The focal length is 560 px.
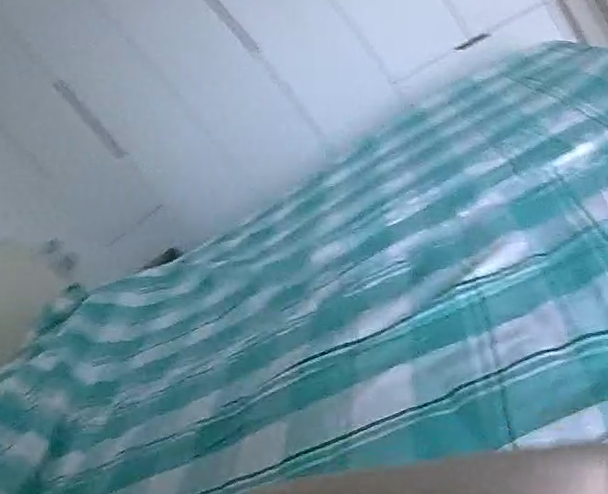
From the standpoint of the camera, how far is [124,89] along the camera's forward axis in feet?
7.70

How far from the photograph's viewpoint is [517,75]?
4.469 ft

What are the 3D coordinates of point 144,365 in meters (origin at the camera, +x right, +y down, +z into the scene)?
(-0.355, 0.259, 1.198)

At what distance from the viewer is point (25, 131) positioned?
95.53 inches

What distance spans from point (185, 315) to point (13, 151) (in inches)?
65.42

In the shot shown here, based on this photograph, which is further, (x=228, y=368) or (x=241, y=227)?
(x=241, y=227)

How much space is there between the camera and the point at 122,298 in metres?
1.60

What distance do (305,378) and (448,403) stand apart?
0.796 ft

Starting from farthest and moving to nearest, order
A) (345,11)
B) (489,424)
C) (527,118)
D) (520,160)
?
(345,11), (527,118), (520,160), (489,424)

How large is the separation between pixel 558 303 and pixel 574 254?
0.08 m

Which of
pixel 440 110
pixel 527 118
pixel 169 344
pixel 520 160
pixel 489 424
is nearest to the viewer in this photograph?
pixel 489 424

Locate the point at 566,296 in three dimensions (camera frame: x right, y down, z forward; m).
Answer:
(0.267, 0.036, 0.526)

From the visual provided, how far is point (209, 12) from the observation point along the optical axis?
2.20 meters

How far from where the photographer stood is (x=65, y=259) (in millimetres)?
2210

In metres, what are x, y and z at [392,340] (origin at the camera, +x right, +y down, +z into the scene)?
(0.106, 0.107, 0.657)

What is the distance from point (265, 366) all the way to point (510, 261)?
382 mm

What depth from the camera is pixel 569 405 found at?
40.6 centimetres

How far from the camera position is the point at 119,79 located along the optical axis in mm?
2330

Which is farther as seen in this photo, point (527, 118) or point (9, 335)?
point (9, 335)

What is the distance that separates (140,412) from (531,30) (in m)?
2.09

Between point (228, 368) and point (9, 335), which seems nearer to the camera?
point (228, 368)

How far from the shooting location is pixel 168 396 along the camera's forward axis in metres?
0.95

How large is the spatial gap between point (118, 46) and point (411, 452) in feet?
7.48
